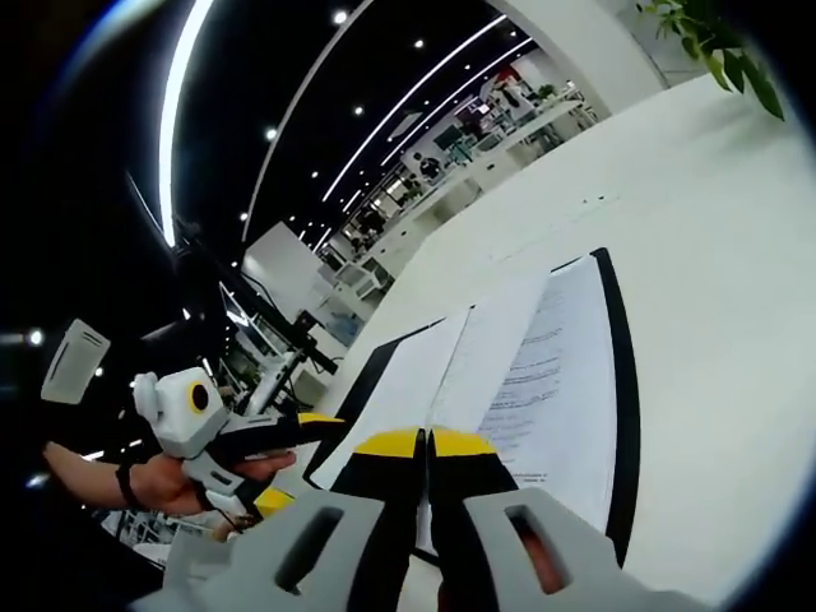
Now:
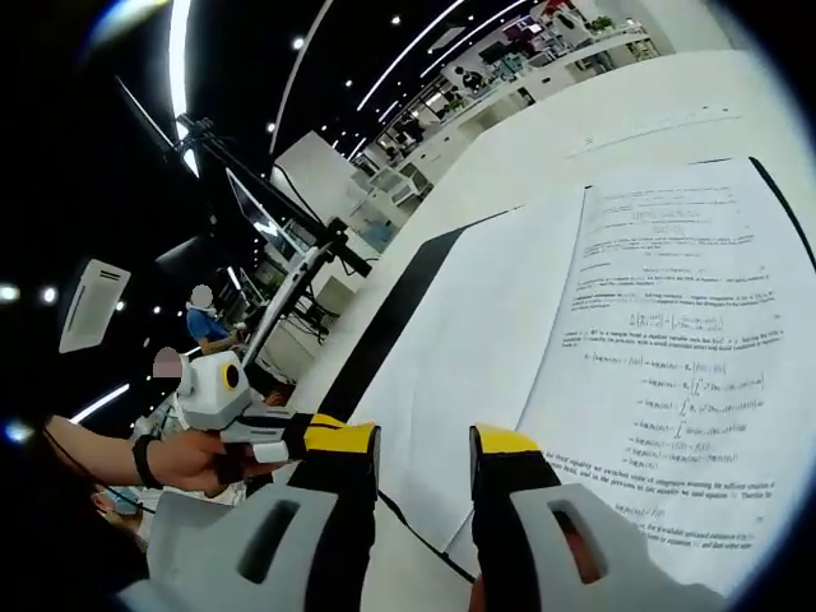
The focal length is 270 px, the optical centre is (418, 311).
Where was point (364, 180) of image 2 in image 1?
[329, 274]
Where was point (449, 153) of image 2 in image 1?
[406, 248]
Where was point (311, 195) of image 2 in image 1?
[281, 289]
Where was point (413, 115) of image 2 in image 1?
[375, 204]
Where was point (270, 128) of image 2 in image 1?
[243, 217]
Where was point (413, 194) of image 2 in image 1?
[376, 288]
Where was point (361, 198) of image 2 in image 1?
[327, 292]
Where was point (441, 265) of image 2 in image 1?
[384, 371]
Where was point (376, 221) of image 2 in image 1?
[343, 314]
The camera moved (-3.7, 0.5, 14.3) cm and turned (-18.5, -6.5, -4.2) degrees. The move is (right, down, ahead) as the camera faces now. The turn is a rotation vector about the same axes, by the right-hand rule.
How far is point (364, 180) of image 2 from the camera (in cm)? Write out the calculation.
Same point in image 1: (329, 274)
Lens distortion: too large to triangulate
Depth by eye ≈ 337.3 cm
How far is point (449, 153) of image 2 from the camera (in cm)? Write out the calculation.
Same point in image 1: (406, 248)
Lens distortion: too large to triangulate
Depth by eye ≈ 222.8 cm
